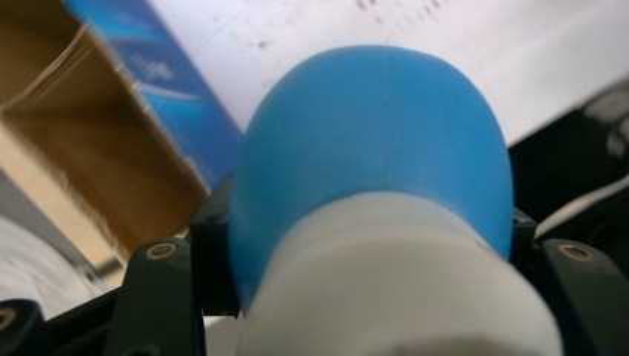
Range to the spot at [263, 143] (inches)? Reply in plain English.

The range from the camera to the spot at [263, 143] is 3.4 inches.

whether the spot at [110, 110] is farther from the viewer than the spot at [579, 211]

no

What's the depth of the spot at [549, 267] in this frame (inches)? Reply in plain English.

Seen from the camera, the spot at [549, 267] lies at a depth of 3.0 inches.

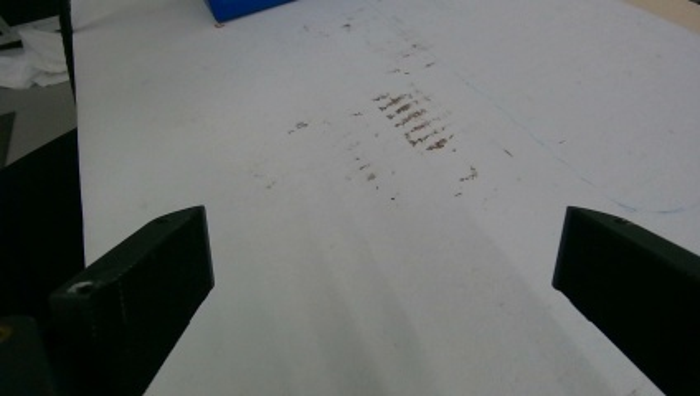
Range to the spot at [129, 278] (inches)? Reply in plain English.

The range from the camera to the spot at [129, 278] is 2.5 inches.

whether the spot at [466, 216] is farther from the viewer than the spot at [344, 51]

no

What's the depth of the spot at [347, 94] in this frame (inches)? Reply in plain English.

Seen from the camera, the spot at [347, 94] lies at a depth of 11.6 inches.

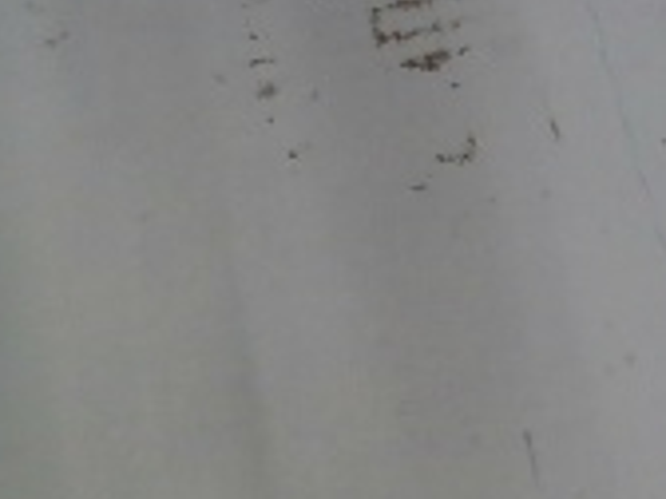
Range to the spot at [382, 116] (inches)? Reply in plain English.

The range from the camera to the spot at [382, 116] is 11.2 inches.

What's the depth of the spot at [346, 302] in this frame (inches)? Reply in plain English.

Seen from the camera, the spot at [346, 302] lies at a depth of 10.5 inches.

